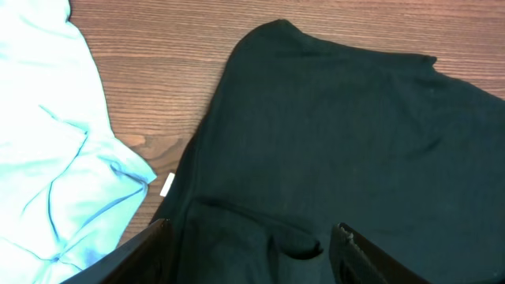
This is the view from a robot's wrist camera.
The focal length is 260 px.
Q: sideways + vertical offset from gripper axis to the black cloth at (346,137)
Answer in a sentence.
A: It's 10.8 cm to the right and 5.4 cm down in the gripper's frame.
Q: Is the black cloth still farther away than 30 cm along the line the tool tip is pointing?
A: No.
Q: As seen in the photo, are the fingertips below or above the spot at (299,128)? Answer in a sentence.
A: In the photo, the fingertips are below the spot at (299,128).
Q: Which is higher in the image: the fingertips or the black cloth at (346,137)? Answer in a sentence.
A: The black cloth at (346,137) is higher in the image.
